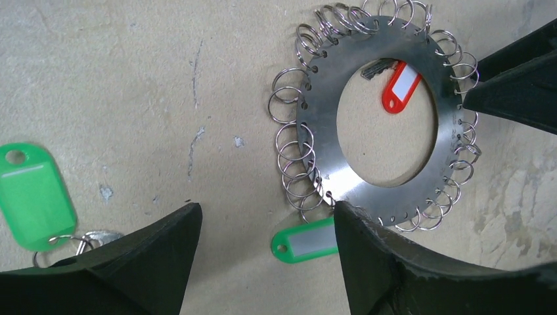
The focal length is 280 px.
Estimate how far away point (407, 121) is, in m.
0.201
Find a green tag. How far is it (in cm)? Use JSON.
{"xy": [35, 203], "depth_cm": 12.0}
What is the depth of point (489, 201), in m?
0.239
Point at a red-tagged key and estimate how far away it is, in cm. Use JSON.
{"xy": [397, 93], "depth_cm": 19.3}
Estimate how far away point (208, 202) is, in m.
0.155
